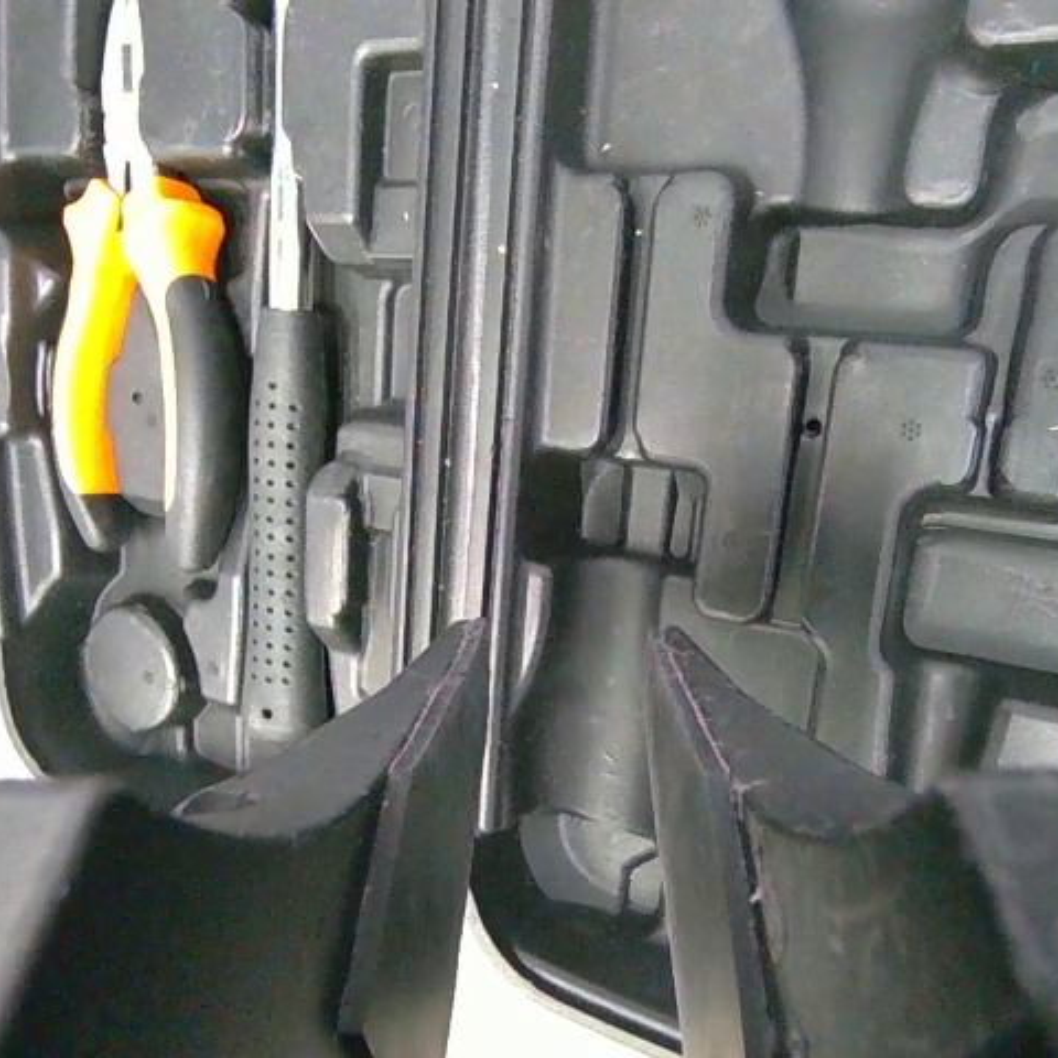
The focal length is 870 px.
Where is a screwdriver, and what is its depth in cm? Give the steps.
Pixel: (287, 682)
Endpoints: (252, 381), (327, 381)
Size in the image = 327 − 252 = 75 px
True size ≈ 1.7 cm
Distance = focal length × true size ÷ size in the image = 870 × 1.7 ÷ 75 = 19.7 cm
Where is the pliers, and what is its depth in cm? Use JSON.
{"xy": [139, 230], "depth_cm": 20.0}
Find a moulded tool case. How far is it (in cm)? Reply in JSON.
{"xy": [832, 340], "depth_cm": 14.8}
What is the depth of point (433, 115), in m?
0.16
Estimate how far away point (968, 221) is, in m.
0.14
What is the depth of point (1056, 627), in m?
0.14
